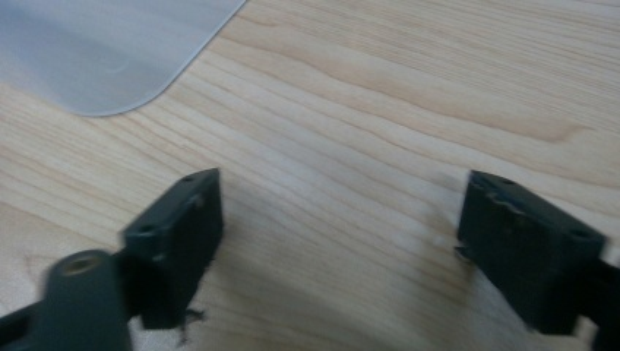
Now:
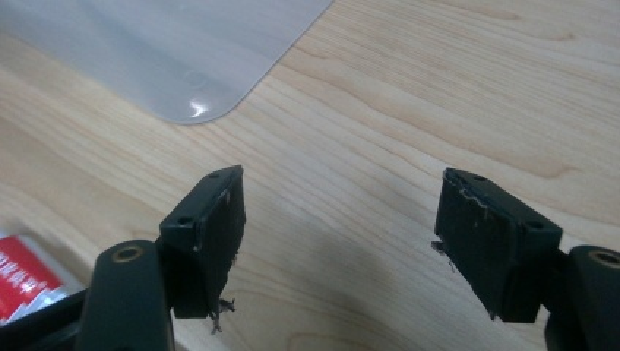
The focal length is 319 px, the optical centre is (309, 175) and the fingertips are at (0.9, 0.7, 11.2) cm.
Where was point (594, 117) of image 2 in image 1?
[599, 66]
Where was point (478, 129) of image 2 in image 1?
[463, 91]
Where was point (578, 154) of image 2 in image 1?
[586, 110]
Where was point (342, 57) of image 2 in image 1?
[295, 23]
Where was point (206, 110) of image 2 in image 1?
[129, 97]
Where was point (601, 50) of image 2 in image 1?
out of view
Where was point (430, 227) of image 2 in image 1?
[415, 217]
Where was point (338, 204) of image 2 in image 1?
[294, 196]
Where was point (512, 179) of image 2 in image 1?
[510, 146]
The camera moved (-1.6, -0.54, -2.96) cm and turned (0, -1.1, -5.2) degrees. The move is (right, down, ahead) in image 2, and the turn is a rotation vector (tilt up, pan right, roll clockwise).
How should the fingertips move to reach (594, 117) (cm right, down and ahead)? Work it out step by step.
Same point in image 1: (599, 66)
Lens distortion: small
Without the rotation = (599, 66) rotated by (0, 1.1, 5.2) degrees = (619, 92)
Disparity in x = 619 - 594 = 25 px
Pixels from centre = 619 - 309 = 310 px
Depth = (focal length * move right - pixels from centre * move ahead) / disparity = (319 * (-1.6) - 310 * (-2.96)) / 25 = (-510.4 - (-917.6)) / 25 = 407.2 / 25 = 16.3 cm
Right of the camera = (x - centre x) * depth / focal length = (594 - 309) * 16.3 / 319 = 14.6 cm
Down from the camera = (y - centre y) * depth / focal length = (117 - 175) * 16.3 / 319 = -3.0 cm
From the fingertips = (right, down, depth) - fingertips = (14.6, -3.0, 16.3) - (0.9, 0.7, 11.2) = (13.7, -3.7, 5.1) cm
If I closed now, would that point be between the fingertips? no
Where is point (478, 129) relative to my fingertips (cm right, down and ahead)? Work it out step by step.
Same point in image 1: (463, 91)
Lens distortion: small
Without the rotation = (463, 91) rotated by (0, 1.1, 5.2) degrees = (478, 105)
Disparity in y = 105 - 129 = -24 px
Pixels from centre = 105 - 175 = -70 px
Depth = (focal length * move down - pixels from centre * move ahead) / disparity = (319 * (-0.54) - (-70) * (-2.96)) / (-24) = (-172.26 - 207.2) / (-24) = -379.46 / (-24) = 15.8 cm
Right of the camera = (x - centre x) * depth / focal length = (478 - 309) * 15.8 / 319 = 8.4 cm
Down from the camera = (y - centre y) * depth / focal length = (129 - 175) * 15.8 / 319 = -2.3 cm
From the fingertips = (right, down, depth) - fingertips = (8.4, -2.3, 15.8) - (0.9, 0.7, 11.2) = (7.5, -3.0, 4.6) cm
If I closed now, would that point be between the fingertips? no
